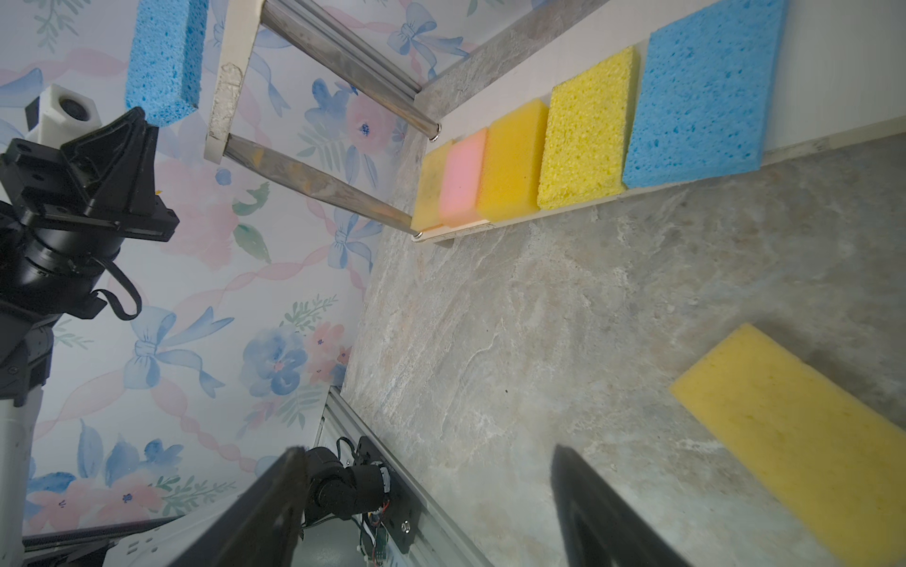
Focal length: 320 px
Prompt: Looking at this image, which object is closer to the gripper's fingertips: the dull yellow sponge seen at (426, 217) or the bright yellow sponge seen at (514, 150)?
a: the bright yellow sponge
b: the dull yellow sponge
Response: a

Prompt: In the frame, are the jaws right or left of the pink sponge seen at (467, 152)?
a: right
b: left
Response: b

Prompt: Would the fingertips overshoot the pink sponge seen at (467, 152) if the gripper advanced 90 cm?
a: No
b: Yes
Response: b

